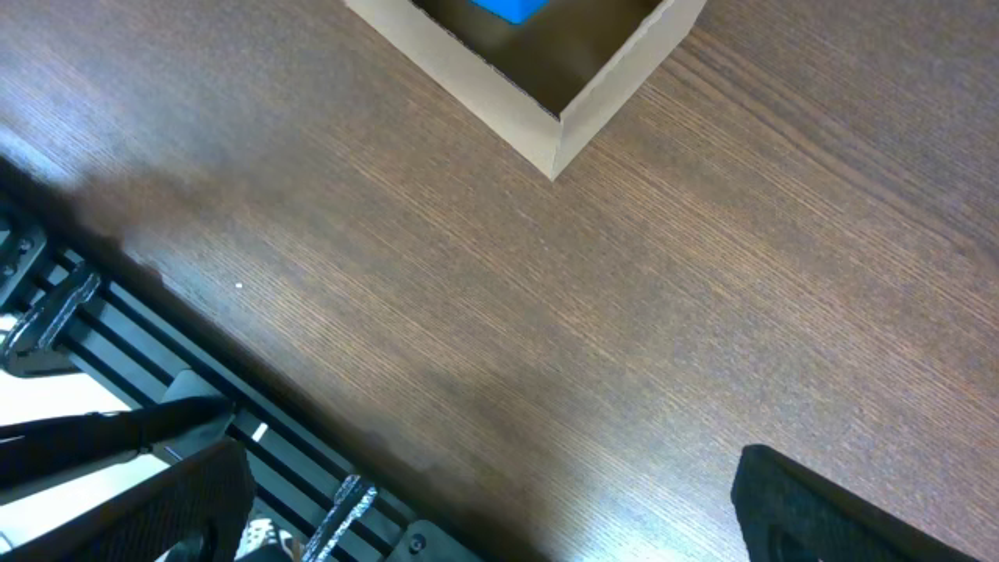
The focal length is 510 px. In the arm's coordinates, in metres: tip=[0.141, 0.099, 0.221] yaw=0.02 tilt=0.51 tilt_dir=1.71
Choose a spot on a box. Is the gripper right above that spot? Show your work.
Box: at (542, 75)
Where the gripper would land: (520, 360)
Error right in the image: about 0.015 m
Error up in the image: about 0.189 m
Image right, in the arm's axes = (cos(yaw), sin(yaw)) = (cos(0.02), sin(0.02)) = (1.000, 0.020)
Image up, in the arm's axes = (-sin(yaw), cos(yaw)) = (-0.020, 1.000)
Move = error right * image right + error up * image up = 0.015 * (1.000, 0.020) + 0.189 * (-0.020, 1.000) = (0.011, 0.189) m
Goal = tip + move = (0.141, 0.099) + (0.011, 0.189) = (0.152, 0.288) m
Length of the move = sqrt(0.011^2 + 0.189^2) = 0.189 m
Lined up (within 0.02 m)? 0.189 >= 0.02, so no
